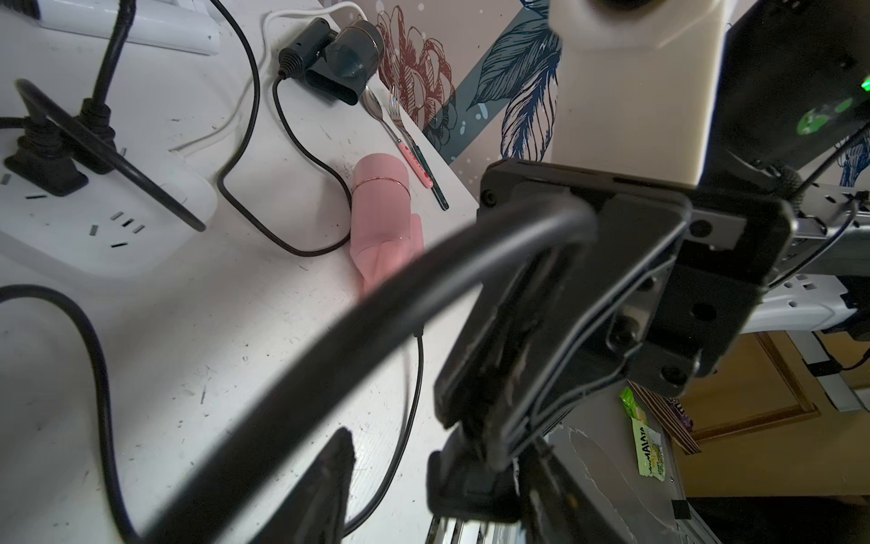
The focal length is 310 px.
Q: Do I correct left or right to get aligned with the white power strip seen at column 104, row 231?
A: left
Q: In the hand cam, gripper up or down to aim squarely at the white power strip seen at column 104, row 231?
A: up
